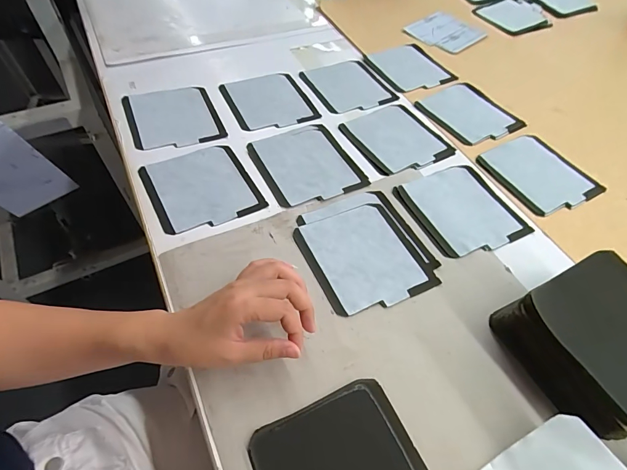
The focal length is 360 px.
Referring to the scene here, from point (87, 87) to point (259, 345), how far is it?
2.466 ft

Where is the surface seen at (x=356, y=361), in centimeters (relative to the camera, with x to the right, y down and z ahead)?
(4.3, 12.6, 35.7)

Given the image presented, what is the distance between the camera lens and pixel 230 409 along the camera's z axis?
12.76 inches

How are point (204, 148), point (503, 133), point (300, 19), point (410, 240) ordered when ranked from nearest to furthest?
point (410, 240) < point (204, 148) < point (503, 133) < point (300, 19)

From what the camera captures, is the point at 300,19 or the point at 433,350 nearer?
the point at 433,350

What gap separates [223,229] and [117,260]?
2.488ft

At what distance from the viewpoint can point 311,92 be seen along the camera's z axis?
0.605 metres

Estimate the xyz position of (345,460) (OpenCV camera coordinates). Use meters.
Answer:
(0.028, 0.194, 0.308)

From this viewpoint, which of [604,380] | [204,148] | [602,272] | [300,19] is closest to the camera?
[604,380]

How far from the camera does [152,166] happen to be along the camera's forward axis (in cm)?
48.2

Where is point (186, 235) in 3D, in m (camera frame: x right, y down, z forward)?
(-0.150, 0.001, 0.425)

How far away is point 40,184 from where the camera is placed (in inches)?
29.78

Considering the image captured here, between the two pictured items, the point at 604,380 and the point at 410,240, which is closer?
the point at 604,380

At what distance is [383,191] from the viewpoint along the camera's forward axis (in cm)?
49.1

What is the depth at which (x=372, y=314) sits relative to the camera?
390mm

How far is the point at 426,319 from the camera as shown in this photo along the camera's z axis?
39.3cm

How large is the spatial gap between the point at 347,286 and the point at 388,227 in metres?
0.104

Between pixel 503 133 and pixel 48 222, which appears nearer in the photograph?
pixel 503 133

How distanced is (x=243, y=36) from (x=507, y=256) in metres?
0.597

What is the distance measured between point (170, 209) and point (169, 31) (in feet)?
1.403

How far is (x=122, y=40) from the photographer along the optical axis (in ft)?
2.136

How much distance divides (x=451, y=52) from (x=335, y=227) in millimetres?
502

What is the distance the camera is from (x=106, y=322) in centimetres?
33.9
